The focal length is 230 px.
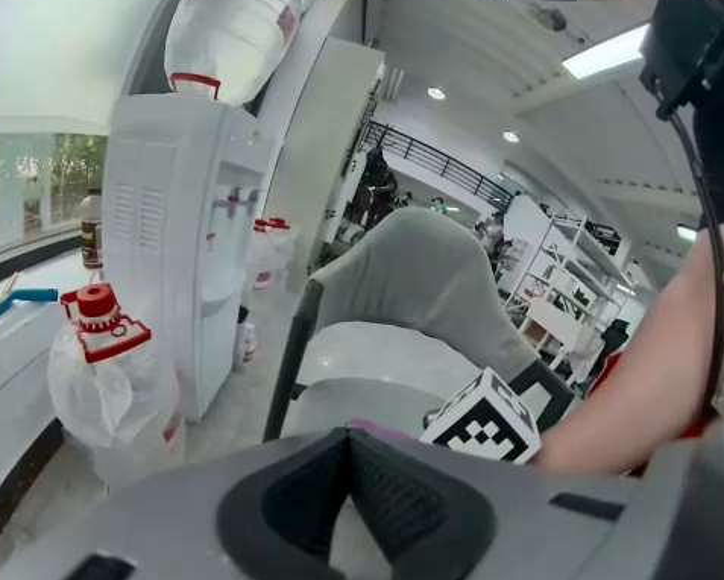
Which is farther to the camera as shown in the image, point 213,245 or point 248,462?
point 213,245

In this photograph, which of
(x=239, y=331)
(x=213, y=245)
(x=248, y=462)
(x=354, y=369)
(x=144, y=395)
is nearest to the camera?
(x=248, y=462)

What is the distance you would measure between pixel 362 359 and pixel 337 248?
175.7cm

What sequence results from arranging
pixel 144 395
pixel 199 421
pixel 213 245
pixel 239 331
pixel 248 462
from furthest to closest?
1. pixel 239 331
2. pixel 199 421
3. pixel 213 245
4. pixel 144 395
5. pixel 248 462

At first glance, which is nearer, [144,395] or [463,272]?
[144,395]

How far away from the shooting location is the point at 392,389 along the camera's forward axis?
1.523 ft

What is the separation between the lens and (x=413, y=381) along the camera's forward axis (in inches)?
50.90

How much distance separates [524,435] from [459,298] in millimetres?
428

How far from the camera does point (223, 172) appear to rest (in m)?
0.376

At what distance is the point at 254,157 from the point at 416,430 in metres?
0.663

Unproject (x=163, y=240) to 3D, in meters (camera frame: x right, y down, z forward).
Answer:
(-0.386, -0.109, 0.362)

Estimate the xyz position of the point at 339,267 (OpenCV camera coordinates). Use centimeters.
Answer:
(-3.7, -3.6, 37.6)

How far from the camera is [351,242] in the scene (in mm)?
3125

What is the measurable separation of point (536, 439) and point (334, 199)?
195.1cm

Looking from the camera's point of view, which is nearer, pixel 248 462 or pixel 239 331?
pixel 248 462

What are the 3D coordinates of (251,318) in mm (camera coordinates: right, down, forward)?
(-627, 150, 1208)

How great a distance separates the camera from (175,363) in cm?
46.1

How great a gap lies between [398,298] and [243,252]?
0.482 meters

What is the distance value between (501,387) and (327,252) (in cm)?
258.4

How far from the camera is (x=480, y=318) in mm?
510

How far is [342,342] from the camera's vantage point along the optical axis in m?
1.381

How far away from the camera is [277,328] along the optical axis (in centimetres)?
122.7

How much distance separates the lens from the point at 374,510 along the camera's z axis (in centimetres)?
7.2
